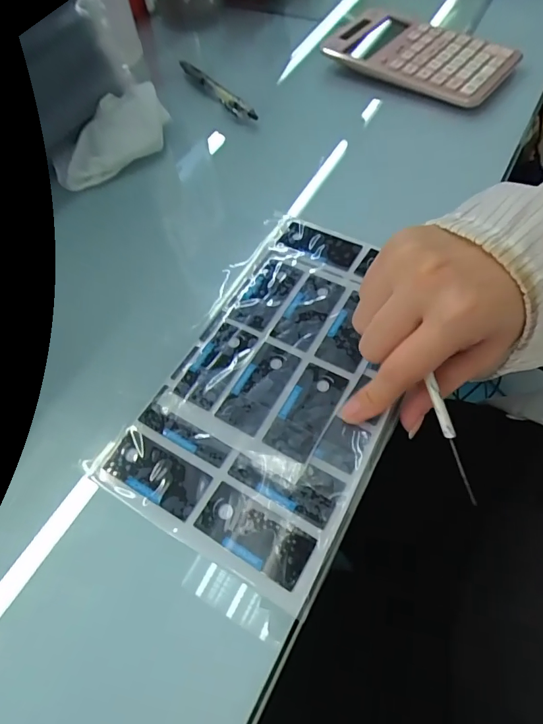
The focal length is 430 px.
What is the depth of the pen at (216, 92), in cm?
44.5
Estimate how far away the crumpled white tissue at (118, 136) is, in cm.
40.0
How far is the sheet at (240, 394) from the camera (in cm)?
26.8
